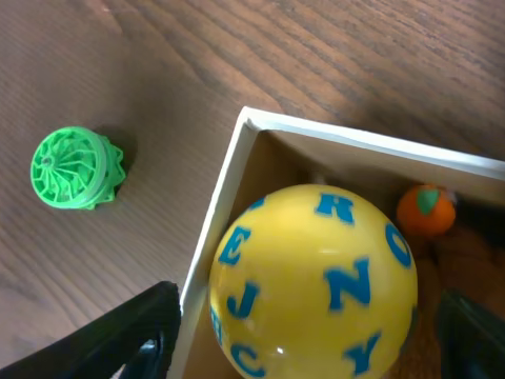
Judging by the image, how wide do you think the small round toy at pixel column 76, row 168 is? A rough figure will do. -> About 5 centimetres across.
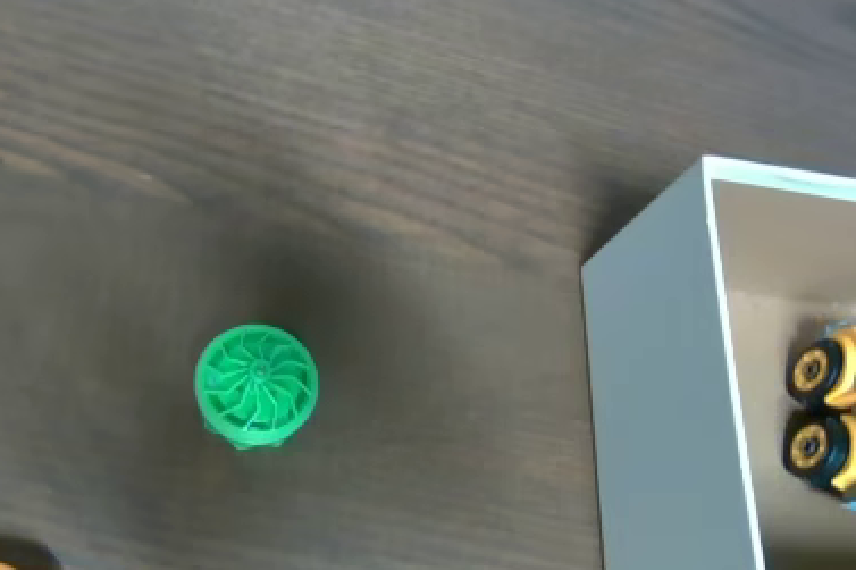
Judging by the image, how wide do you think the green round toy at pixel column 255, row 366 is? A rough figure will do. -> About 5 centimetres across.
